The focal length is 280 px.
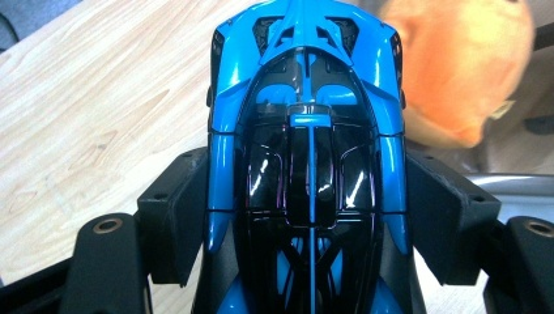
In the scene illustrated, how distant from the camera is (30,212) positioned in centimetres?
28.6

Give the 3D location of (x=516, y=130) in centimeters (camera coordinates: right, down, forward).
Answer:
(23.6, -2.7, 27.7)

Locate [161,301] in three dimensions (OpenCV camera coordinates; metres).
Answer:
(-0.103, 0.128, 0.250)

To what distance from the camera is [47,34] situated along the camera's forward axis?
0.361m

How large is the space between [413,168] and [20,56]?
46.8 centimetres

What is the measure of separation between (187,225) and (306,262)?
0.033 meters

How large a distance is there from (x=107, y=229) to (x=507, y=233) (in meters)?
0.091

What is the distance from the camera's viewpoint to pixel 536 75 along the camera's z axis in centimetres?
29.4

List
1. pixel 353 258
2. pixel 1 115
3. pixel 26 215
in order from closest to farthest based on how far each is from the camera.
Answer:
1. pixel 353 258
2. pixel 26 215
3. pixel 1 115

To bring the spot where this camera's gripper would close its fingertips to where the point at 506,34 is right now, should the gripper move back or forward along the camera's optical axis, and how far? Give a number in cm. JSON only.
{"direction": "forward", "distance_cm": 8.2}

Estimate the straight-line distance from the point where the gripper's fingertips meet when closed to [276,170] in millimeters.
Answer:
33

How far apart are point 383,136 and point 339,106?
16mm

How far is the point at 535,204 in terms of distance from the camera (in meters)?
0.250

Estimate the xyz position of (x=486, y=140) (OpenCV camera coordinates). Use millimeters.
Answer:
(205, -16, 276)

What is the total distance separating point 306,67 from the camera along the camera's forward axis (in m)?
0.090

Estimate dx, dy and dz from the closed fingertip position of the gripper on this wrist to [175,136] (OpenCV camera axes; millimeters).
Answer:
(-117, -29, 187)

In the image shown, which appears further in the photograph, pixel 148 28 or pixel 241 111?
pixel 148 28

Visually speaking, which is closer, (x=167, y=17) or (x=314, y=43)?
(x=314, y=43)

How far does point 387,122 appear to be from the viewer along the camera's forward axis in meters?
0.088

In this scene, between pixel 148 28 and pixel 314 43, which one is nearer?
pixel 314 43

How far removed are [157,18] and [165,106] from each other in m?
0.129

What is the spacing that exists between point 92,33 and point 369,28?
1.278ft

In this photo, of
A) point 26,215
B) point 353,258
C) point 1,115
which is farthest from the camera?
point 1,115

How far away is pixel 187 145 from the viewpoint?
11.67 inches

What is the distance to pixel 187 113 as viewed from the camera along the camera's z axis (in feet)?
1.013

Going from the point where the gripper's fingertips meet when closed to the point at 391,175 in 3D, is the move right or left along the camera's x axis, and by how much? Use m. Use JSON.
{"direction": "right", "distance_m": 0.025}

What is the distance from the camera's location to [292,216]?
0.258 feet
